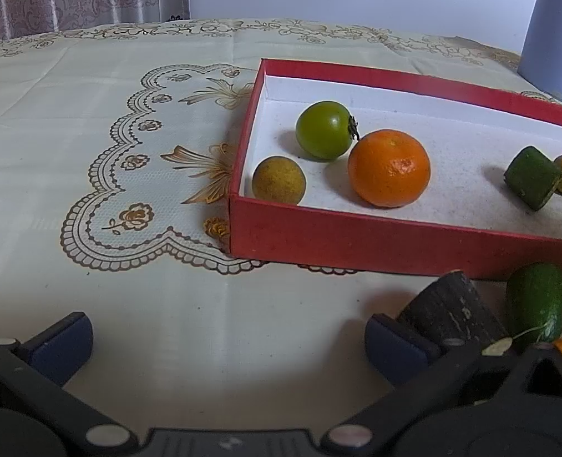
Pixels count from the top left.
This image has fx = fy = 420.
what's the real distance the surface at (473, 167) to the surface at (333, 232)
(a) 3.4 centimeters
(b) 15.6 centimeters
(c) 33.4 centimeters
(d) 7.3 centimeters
b
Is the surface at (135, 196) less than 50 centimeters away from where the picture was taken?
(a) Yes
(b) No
a
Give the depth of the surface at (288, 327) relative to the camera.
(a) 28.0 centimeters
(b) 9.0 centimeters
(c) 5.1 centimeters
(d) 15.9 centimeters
d
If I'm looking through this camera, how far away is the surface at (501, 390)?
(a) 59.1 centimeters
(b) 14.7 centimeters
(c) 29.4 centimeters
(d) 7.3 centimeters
d
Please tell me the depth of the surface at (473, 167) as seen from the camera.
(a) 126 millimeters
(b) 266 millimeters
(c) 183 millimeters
b
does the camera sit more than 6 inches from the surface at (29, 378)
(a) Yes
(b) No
b
